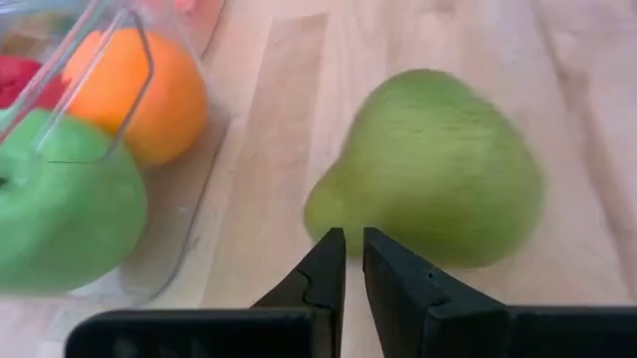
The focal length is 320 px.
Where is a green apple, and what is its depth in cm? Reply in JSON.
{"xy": [72, 203], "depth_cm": 11.8}
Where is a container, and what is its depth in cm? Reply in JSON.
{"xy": [133, 278], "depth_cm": 18.2}
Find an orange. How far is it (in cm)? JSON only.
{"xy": [166, 124], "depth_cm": 17.9}
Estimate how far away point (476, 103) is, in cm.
11.5
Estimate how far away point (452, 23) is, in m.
0.222
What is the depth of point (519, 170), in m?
0.108
